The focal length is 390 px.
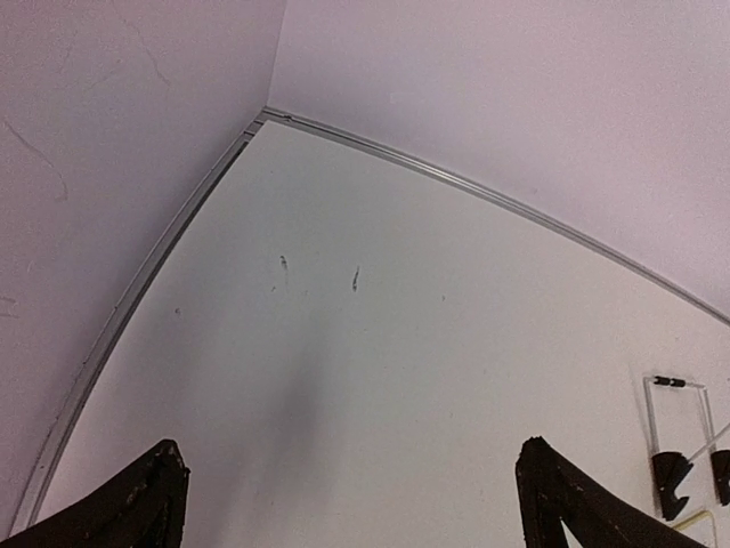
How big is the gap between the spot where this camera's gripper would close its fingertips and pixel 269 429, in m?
0.167

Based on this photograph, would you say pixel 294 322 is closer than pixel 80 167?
No

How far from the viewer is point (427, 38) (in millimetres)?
388

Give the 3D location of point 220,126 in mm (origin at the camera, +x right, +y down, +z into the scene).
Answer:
(-140, -146, 369)

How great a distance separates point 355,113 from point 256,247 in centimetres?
25.1

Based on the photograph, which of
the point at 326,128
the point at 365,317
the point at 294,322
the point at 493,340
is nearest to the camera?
the point at 294,322

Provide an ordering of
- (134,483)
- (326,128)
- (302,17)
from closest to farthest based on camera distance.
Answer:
1. (134,483)
2. (302,17)
3. (326,128)

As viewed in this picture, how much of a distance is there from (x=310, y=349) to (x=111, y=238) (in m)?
0.171

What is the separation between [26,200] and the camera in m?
0.144

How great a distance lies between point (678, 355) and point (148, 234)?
0.656 metres

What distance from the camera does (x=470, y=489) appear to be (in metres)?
0.247

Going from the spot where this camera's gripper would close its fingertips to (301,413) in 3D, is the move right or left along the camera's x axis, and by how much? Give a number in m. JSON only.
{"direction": "left", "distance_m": 0.037}

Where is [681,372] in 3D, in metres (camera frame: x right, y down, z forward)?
(0.446, 0.144, 0.387)

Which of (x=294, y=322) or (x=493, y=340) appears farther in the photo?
(x=493, y=340)

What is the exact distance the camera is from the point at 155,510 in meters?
0.074

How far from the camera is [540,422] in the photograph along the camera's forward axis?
0.967 ft

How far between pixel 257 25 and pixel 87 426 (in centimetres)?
39.8

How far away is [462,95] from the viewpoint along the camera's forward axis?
0.429 meters

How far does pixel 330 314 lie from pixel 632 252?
1.723 ft

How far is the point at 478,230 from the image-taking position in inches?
16.89

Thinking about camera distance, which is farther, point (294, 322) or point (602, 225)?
point (602, 225)

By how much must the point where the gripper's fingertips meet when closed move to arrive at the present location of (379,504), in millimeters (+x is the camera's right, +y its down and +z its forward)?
(16, 106, 133)

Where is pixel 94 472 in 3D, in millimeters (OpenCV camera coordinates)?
(-166, 130, 184)

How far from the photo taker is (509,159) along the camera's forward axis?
47.5cm

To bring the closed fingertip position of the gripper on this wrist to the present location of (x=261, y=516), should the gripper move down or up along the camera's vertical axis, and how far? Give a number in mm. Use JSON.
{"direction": "down", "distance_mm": 103}

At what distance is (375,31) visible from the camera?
394 mm

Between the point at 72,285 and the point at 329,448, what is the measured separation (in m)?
0.202
